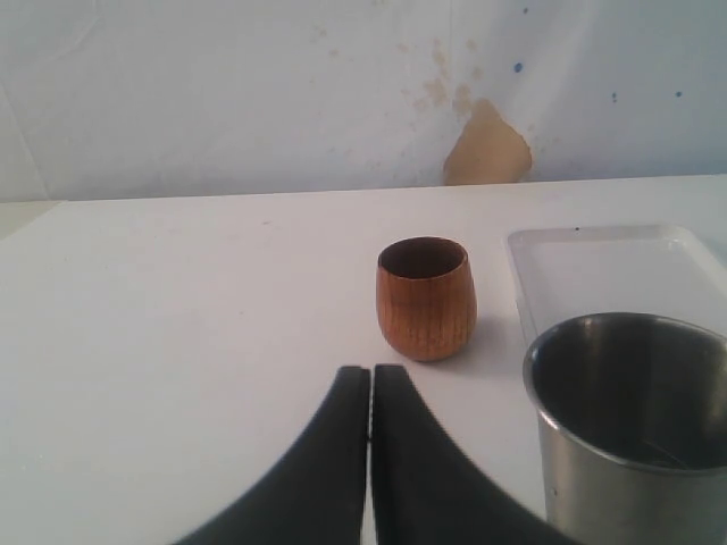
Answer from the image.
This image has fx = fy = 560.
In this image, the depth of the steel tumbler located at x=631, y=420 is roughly 28.1 cm.
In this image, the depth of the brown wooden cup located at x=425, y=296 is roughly 38.2 cm.
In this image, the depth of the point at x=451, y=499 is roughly 6.9 cm.
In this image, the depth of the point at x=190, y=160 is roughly 80.0 cm.
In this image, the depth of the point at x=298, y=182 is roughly 78.9 cm.
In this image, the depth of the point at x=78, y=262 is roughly 63.7 cm.
